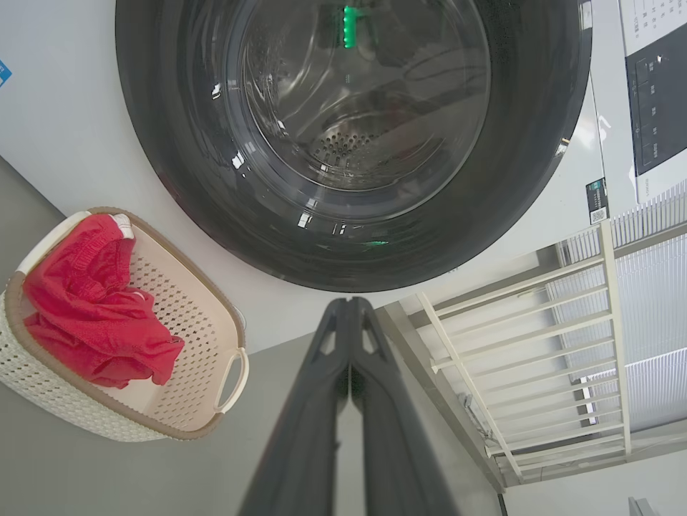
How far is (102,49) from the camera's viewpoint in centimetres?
39.6

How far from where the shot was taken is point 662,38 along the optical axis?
14.50 inches

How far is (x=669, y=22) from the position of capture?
1.184 feet

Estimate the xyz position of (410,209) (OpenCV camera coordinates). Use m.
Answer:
(0.091, -0.063, 0.470)

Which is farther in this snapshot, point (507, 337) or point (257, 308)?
point (507, 337)

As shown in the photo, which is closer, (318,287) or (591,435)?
(318,287)

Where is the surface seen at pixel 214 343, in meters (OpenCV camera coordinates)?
(-0.219, 0.147, 0.589)

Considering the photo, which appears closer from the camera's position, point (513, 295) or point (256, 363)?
point (256, 363)

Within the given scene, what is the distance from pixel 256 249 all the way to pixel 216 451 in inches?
15.81

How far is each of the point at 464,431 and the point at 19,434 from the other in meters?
2.358

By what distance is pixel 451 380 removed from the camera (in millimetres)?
2182

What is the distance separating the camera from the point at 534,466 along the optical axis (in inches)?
108.62

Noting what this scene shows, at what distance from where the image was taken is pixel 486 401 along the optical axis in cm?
231.2

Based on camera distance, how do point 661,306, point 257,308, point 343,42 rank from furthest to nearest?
point 661,306 > point 257,308 > point 343,42

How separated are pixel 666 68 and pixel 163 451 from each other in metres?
0.852

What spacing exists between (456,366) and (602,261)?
3.219 feet

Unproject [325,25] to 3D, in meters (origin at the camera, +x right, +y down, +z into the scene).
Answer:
(-0.020, -0.270, 0.414)

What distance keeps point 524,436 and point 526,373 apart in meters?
0.839

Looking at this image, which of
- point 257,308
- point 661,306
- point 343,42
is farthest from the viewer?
point 661,306

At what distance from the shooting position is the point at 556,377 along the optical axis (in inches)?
85.14

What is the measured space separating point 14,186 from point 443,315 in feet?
6.179

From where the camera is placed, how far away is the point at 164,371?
0.441m

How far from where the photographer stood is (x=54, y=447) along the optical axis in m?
0.410
